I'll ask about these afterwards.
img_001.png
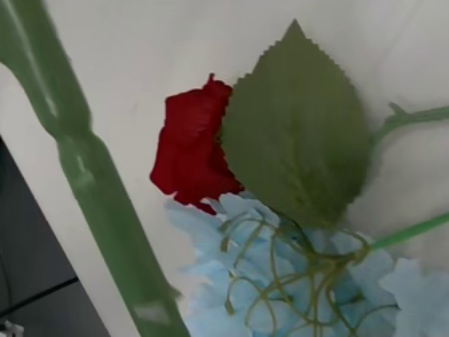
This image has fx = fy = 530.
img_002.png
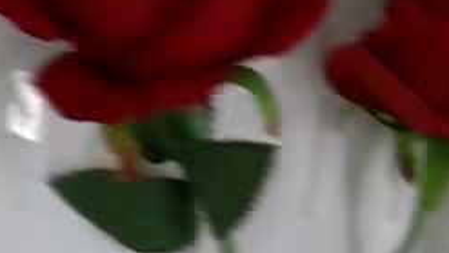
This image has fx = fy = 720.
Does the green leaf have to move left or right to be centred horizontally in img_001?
left
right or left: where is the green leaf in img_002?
left
